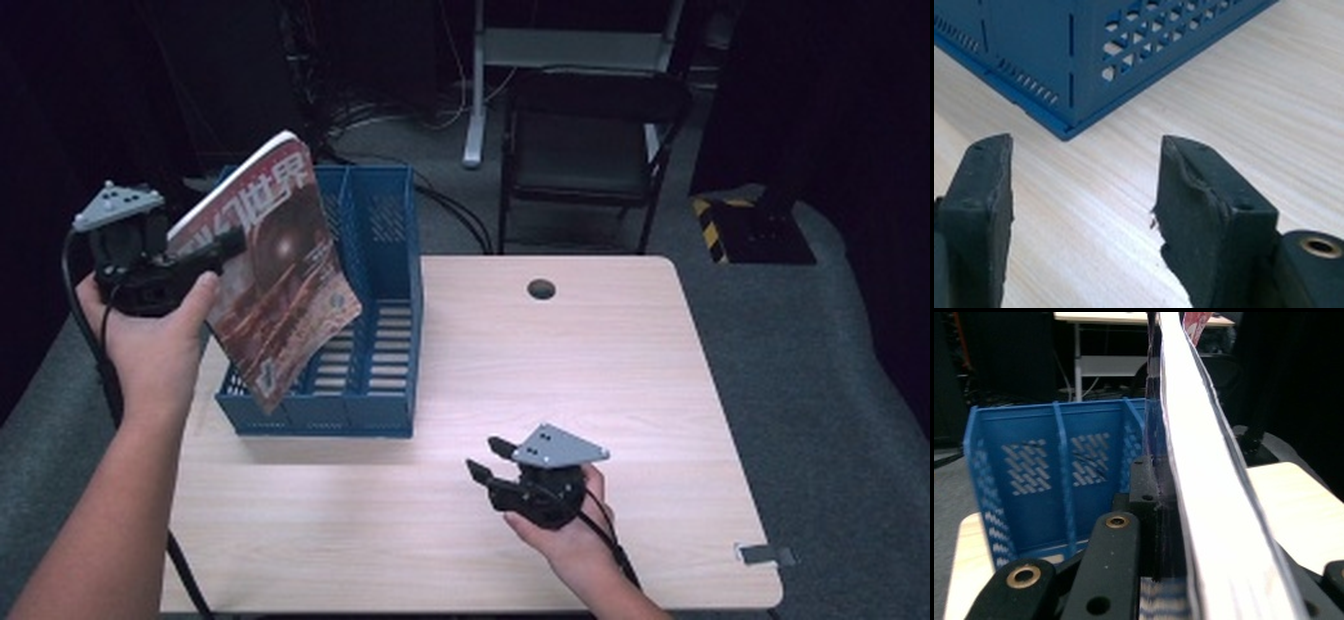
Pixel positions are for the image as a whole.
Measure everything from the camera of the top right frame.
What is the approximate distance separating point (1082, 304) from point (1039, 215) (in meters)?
0.053

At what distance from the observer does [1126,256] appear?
0.221m

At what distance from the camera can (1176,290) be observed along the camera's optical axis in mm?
213

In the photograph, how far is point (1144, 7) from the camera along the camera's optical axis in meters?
0.264

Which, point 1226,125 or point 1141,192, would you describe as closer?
point 1141,192

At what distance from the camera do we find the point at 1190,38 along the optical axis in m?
0.329

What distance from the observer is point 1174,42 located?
0.314 m

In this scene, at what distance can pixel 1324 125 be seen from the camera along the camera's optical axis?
12.01 inches

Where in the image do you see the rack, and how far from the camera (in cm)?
[1085,7], 22.1 cm

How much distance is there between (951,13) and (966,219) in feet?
0.903

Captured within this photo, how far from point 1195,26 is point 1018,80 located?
133 mm

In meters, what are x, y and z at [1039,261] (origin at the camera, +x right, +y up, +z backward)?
(-0.048, -0.052, -0.214)

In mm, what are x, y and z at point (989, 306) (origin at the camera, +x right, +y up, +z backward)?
(-25, -26, -74)

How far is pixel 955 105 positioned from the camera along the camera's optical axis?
0.931 feet

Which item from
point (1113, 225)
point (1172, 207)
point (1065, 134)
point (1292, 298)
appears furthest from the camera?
point (1065, 134)

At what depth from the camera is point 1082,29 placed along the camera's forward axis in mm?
230

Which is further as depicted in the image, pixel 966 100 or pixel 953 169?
pixel 966 100

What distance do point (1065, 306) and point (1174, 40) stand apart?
192 mm
